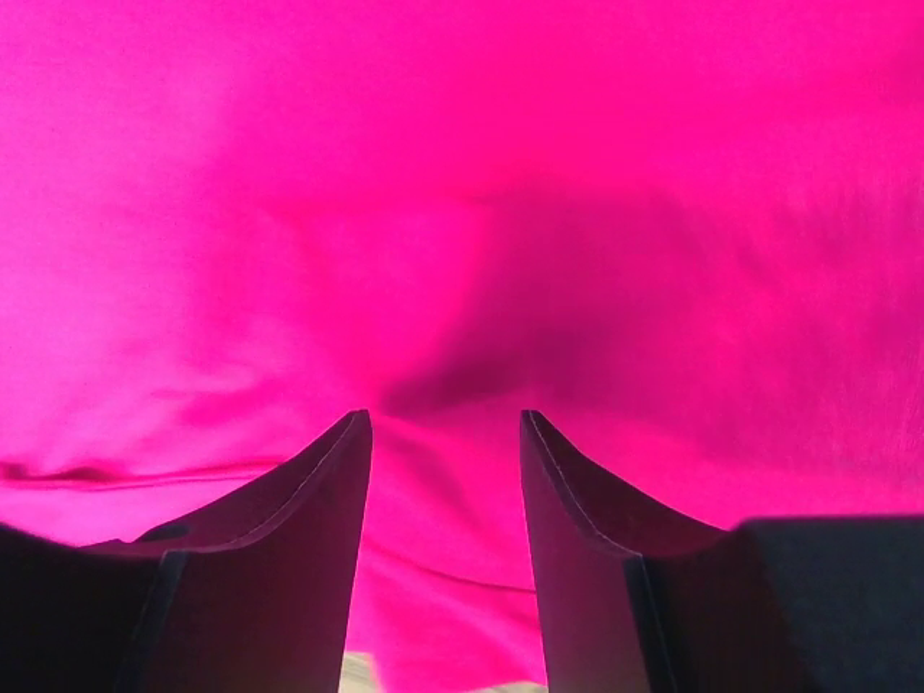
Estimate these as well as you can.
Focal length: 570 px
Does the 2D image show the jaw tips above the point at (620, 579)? Yes
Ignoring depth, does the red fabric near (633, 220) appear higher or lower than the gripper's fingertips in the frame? Higher
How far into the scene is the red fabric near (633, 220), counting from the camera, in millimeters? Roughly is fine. 132
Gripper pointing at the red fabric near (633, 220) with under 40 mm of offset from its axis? No
